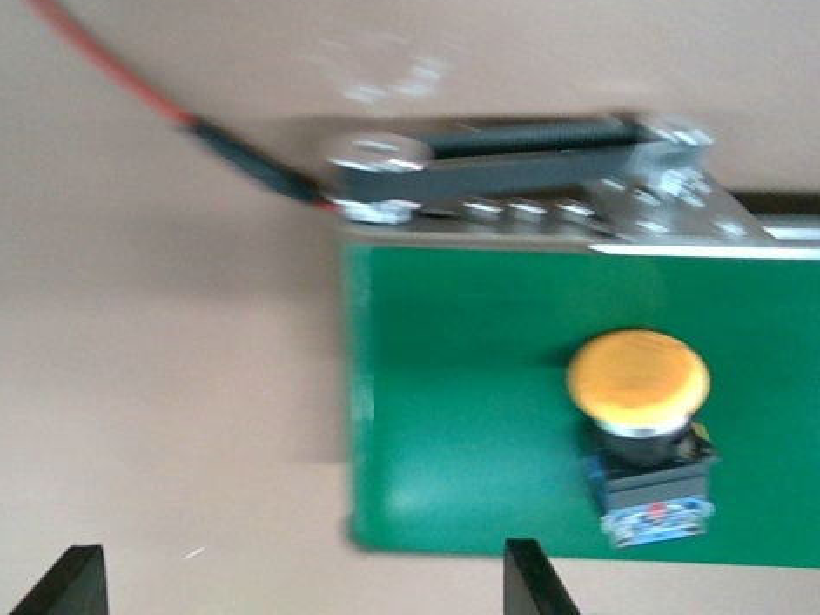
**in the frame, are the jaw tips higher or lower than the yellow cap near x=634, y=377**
lower

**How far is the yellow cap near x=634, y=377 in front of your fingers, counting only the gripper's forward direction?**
approx. 59 mm

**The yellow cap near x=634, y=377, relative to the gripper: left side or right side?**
right

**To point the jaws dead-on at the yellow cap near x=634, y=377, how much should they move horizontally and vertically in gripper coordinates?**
right by 103 mm, up by 33 mm

